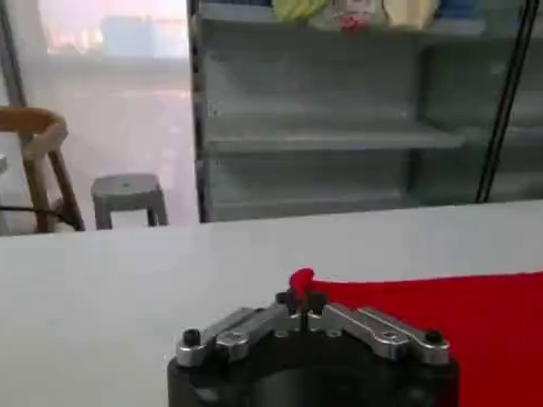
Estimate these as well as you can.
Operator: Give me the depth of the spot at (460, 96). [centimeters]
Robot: Close to 130.4 centimeters.
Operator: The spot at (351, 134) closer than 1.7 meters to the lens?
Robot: yep
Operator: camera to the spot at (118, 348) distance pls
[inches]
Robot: Close to 9.9 inches.
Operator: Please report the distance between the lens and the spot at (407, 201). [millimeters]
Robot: I'd estimate 1636 millimeters.
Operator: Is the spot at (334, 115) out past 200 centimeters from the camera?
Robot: nope
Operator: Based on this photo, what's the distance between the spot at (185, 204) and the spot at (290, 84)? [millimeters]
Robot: About 731 millimeters apart.
